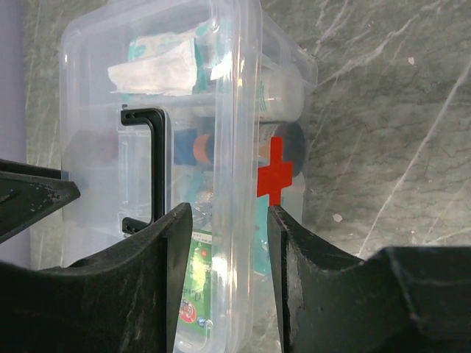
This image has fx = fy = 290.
Which side of the fingers is the handle on, and how far over (m)? Round it.
Probably 0.05 m to the left.

Where is the red cross near [275, 176] left-right relative to the gripper fingers, and how far (m)? Round it.
That's 0.03 m to the right.

Along the gripper's pointing direction, how far is the fingertip plane from the red cross near [275, 176] (m)? Round it.
0.05 m or so.

